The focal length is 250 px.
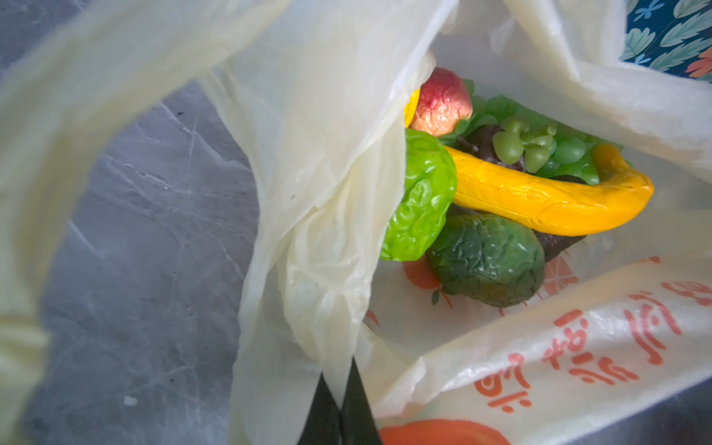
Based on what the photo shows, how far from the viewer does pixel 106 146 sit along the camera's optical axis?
0.14 m

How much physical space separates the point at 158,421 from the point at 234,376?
0.114 feet

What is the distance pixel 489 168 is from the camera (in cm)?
14.6

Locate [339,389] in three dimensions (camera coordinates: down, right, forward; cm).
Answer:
(4.3, -0.1, 7.0)

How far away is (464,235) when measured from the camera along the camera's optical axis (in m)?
0.14

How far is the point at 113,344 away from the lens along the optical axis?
118 millimetres

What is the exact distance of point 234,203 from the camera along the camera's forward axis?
153 mm

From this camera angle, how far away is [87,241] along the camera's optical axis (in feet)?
0.41

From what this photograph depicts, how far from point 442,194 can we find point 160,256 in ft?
0.49

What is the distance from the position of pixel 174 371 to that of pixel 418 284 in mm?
141

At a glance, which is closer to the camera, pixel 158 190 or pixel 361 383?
pixel 361 383

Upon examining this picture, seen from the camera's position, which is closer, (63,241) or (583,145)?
(63,241)

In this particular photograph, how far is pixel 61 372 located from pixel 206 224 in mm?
84

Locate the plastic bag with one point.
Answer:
(308, 173)

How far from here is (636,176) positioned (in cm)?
16.5

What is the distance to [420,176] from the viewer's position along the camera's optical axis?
106mm

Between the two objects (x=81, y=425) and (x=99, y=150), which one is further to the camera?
(x=99, y=150)

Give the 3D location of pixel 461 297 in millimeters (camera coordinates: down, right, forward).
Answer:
(45, 79, 163)
